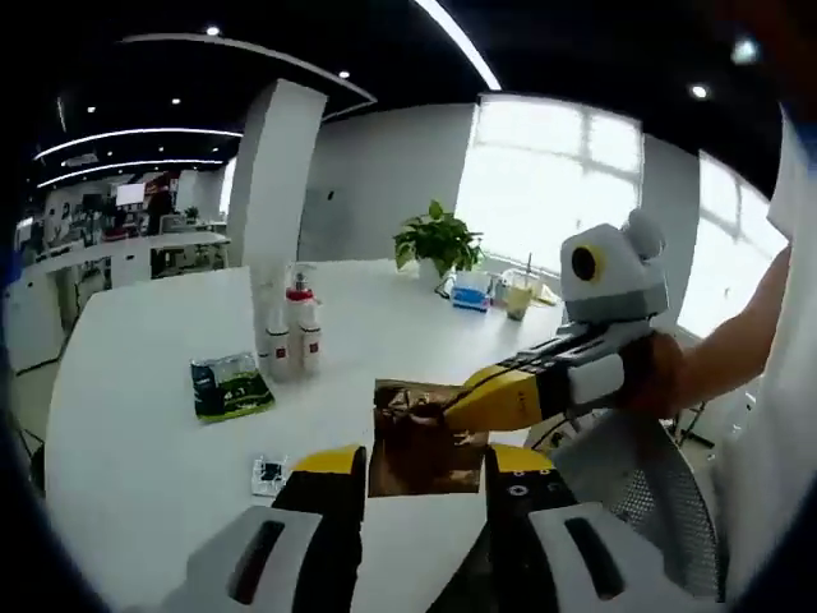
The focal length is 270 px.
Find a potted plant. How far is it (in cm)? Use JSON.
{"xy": [435, 239], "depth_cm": 108.8}
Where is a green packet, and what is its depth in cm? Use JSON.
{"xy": [231, 390], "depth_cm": 29.5}
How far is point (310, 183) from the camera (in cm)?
318.9
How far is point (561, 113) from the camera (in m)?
1.727
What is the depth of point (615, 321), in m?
0.144
